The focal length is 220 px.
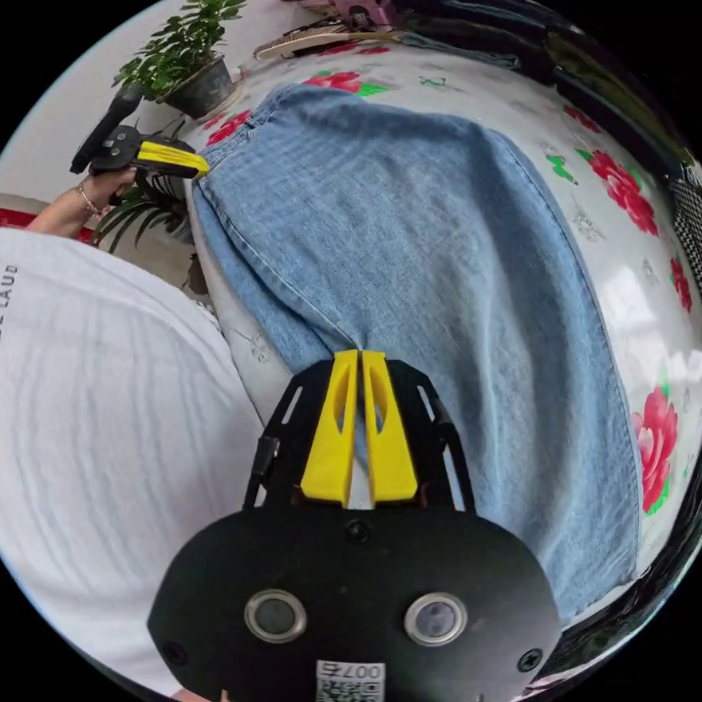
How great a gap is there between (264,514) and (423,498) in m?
0.04

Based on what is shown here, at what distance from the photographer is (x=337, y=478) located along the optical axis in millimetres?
62

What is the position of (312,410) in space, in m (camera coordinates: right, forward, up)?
(-0.015, 0.084, -0.023)

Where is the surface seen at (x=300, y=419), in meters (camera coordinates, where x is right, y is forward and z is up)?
(-0.019, 0.081, -0.026)

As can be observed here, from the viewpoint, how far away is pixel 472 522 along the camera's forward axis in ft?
0.14

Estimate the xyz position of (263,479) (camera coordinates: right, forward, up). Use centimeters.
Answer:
(-2.8, 6.1, -4.0)

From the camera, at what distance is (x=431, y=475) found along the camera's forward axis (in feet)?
0.20

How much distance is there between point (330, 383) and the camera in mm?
97

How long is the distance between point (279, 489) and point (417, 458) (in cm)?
4.4

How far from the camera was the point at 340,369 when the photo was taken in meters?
0.11

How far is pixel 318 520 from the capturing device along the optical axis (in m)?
0.04

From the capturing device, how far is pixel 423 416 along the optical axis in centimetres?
8.0

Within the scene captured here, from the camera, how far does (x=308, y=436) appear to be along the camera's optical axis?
7.4 cm

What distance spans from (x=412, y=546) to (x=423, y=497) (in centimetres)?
1.8

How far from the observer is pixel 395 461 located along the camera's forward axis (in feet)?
0.21

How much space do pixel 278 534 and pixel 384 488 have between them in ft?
0.10
